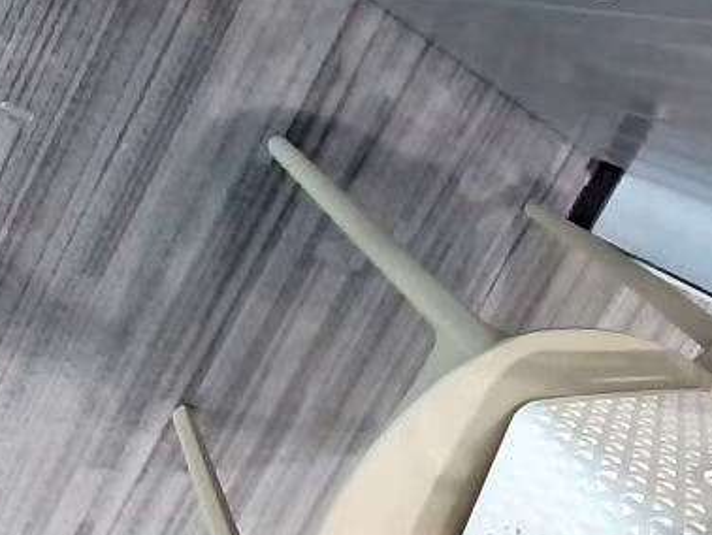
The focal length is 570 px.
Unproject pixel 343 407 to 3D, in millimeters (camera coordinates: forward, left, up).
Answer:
(906, 15, -212)

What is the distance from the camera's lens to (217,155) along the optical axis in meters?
0.674

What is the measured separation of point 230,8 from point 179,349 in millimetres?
416

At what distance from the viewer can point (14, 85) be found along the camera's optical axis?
0.589 m

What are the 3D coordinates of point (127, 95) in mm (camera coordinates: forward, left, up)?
(619, 234, 181)

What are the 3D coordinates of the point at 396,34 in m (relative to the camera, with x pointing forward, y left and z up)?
(0.673, -0.049, 0.285)

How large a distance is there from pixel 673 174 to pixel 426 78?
0.346 metres

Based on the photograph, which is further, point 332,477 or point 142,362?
point 332,477

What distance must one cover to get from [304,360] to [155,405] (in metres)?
0.192

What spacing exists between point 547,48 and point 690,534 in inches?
15.34

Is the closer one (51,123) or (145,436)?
(51,123)

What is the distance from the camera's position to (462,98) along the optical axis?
2.427 ft

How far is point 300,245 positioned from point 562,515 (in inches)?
19.94

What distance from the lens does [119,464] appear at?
2.664ft

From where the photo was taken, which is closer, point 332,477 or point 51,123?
point 51,123

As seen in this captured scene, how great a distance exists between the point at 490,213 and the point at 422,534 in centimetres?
54.5

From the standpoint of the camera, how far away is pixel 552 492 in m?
0.327

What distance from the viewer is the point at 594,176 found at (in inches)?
34.71

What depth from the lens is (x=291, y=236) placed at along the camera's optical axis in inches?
29.44

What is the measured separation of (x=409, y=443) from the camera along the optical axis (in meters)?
0.350

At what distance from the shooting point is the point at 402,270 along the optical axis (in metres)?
0.425
